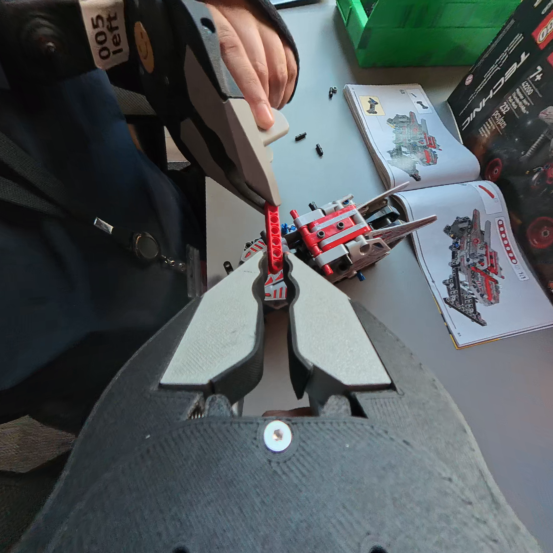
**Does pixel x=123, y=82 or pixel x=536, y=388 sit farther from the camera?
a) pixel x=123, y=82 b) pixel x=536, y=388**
a

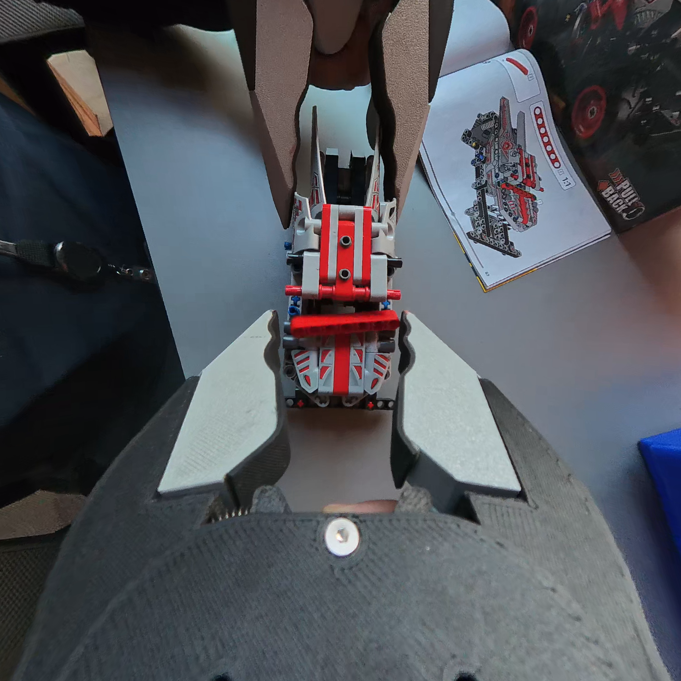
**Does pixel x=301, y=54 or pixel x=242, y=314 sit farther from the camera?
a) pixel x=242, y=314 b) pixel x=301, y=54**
a

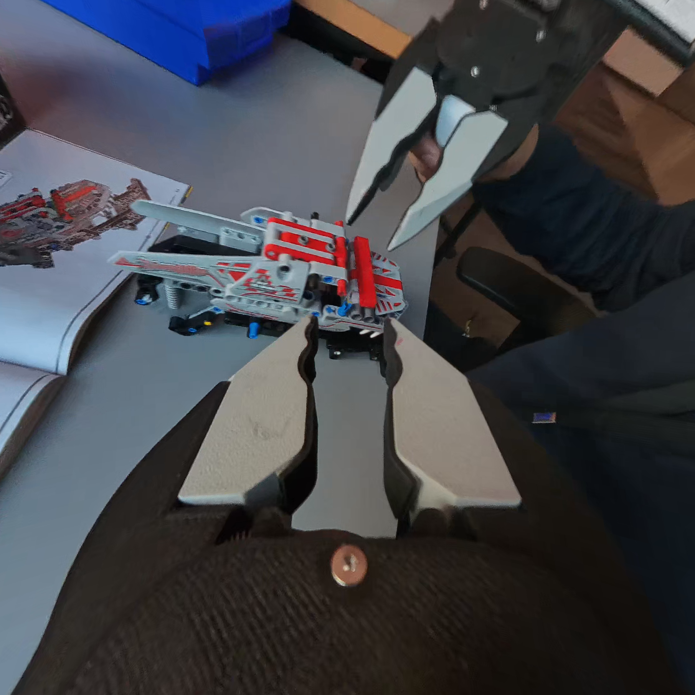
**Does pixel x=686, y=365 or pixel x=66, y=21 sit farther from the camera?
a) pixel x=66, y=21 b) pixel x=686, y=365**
a

